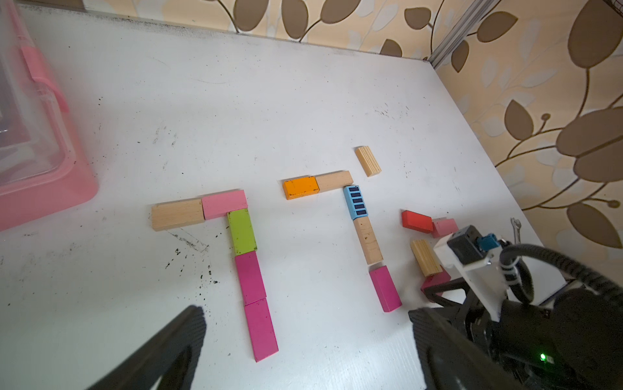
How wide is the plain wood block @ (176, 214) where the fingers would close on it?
3.3 centimetres.
